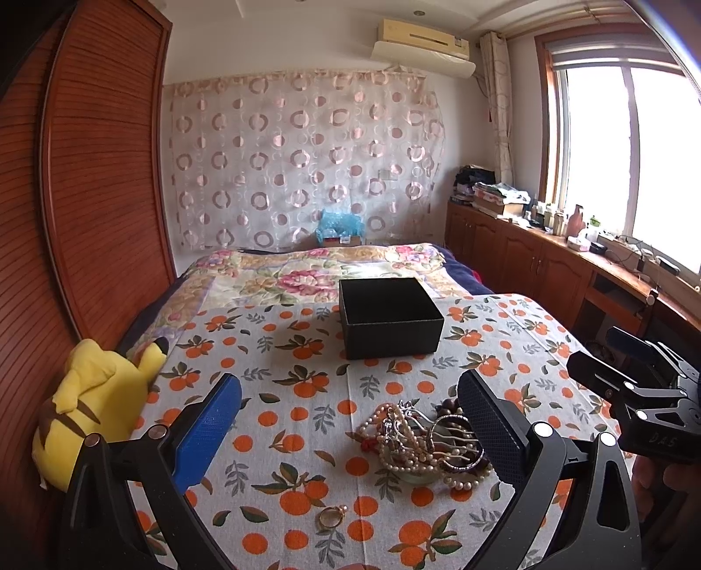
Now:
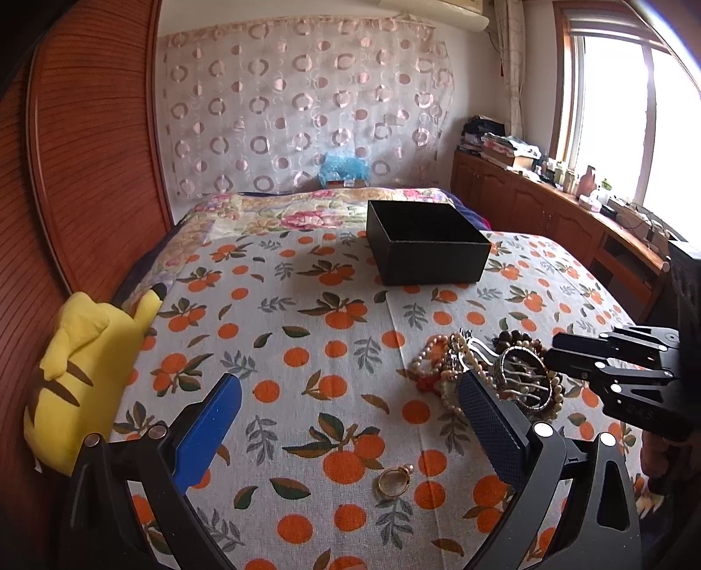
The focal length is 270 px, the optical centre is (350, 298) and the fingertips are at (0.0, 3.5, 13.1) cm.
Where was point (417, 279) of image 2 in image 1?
[376, 353]
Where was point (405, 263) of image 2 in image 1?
[364, 341]
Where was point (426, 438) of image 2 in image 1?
[362, 487]
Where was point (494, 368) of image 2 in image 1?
[427, 434]
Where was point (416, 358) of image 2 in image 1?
[363, 424]
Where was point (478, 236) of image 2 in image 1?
[434, 311]
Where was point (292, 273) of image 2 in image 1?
[271, 346]
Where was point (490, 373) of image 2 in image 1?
[422, 438]
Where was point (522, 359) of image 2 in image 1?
[461, 424]
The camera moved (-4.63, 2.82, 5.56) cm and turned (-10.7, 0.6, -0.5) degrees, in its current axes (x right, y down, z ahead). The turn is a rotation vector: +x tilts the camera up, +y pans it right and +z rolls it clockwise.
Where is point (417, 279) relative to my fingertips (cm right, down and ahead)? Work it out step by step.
Match in image 1: (376, 353)
Lens distortion: small
Corrected for the turn = (376, 353) rotated by (10.7, -0.6, 0.5) degrees = (372, 302)
Parallax in x = 372 - 417 = -45 px
Pixels from centre = 372 - 350 = 22 px
Depth = (focal length * move right - pixels from centre * move ahead) / parallax = (270 * (-4.63) - 22 * 5.56) / (-45) = (-1250.1 - 122.32) / (-45) = -1372.42 / (-45) = 30.5 cm
Right of the camera ~ 7.7 cm
Down from the camera ~ -2.1 cm
Offset = (right, down, depth) - fingertips = (7.7, -2.1, 30.5) - (0.0, 3.5, 13.1) = (7.7, -5.6, 17.4) cm
Between the fingers? no
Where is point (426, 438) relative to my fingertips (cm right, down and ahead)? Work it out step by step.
Match in image 1: (362, 487)
Lens distortion: too large to triangulate
Estimated depth ~ 16.8 cm
Right of the camera ~ 5.4 cm
Down from the camera ~ 10.0 cm
Offset = (right, down, depth) - fingertips = (5.4, 10.0, 16.8) - (0.0, 3.5, 13.1) = (5.4, 6.5, 3.7) cm
Between the fingers? no
